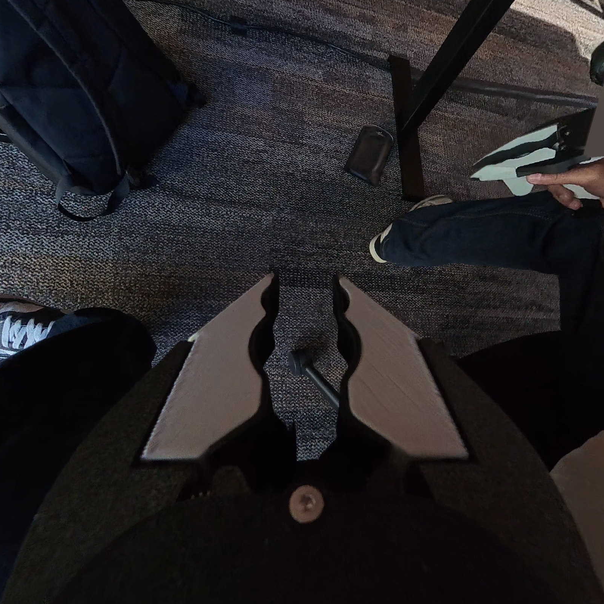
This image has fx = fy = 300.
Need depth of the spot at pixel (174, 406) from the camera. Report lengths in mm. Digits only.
73
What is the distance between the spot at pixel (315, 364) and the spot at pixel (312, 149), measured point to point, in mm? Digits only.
638
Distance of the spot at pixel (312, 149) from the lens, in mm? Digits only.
922
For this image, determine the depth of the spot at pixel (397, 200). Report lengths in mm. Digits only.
950
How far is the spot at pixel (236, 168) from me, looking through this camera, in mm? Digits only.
846
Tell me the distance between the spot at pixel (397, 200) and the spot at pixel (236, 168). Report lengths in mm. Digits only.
492
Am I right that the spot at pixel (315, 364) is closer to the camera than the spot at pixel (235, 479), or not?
No.
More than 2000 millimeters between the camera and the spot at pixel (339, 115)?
No.
